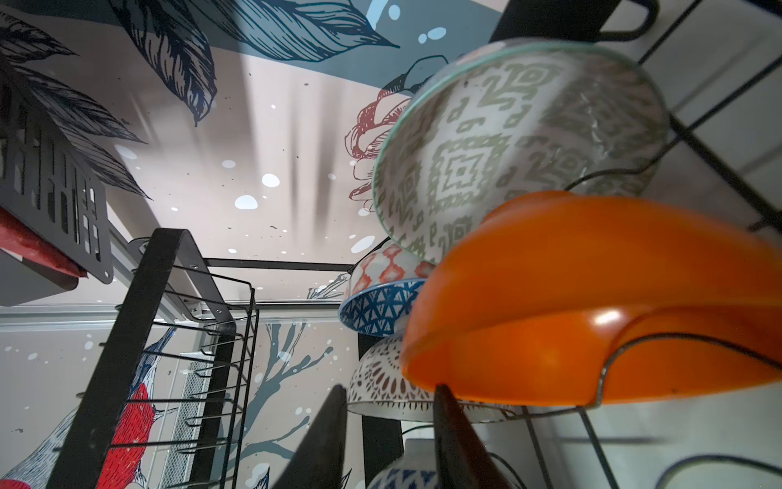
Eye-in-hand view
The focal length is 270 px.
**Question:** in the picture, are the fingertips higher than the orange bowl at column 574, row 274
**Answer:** No.

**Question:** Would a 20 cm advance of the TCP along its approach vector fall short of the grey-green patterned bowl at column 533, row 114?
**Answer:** No.

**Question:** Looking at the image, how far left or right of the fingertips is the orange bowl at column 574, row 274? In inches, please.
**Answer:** 1.5 in to the right.

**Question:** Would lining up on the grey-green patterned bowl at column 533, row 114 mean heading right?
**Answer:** Yes.

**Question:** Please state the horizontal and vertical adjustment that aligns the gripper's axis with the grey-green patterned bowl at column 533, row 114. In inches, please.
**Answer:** 2.8 in to the right and 3.1 in up.

